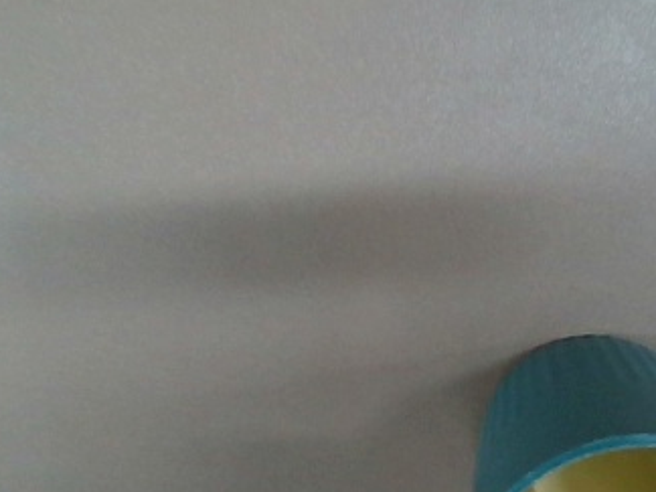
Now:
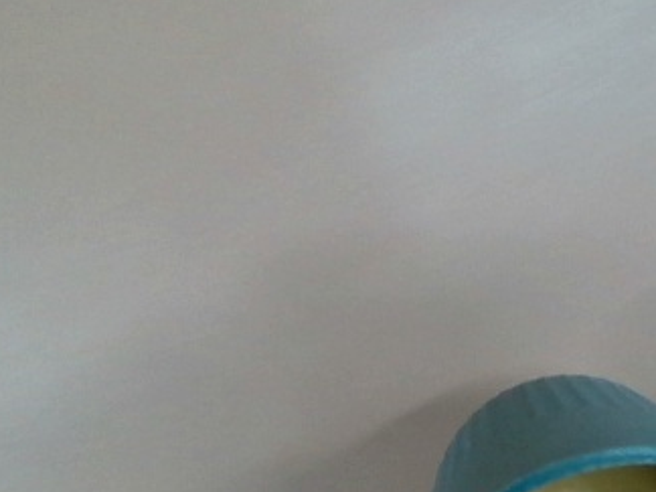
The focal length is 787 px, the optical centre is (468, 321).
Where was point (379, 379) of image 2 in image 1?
out of view
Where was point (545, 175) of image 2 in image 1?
[159, 199]
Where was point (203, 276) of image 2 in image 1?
out of view
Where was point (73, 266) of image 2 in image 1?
out of view
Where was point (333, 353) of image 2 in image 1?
out of view
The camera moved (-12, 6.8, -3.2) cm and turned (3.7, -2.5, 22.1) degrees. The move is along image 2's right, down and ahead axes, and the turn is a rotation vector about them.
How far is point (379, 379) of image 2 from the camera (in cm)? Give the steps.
Same point in image 1: out of view, so can't triangulate
Depth ≈ 29.9 cm
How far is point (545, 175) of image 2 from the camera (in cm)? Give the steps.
Same point in image 1: (159, 199)
Lens distortion: small
Without the rotation = (159, 199) rotated by (-3.7, 2.5, -22.1) degrees = (185, 367)
Disparity in x = 185 − 545 = -360 px
Pixels from centre = 185 − 468 = -283 px
Depth = (focal length × move right − pixels from centre × move ahead) / disparity = (787 × (-12) − (-283) × (-3.2)) / (-360) = (-9444 − 905.6) / (-360) = -10349.6 / (-360) = 28.7 cm
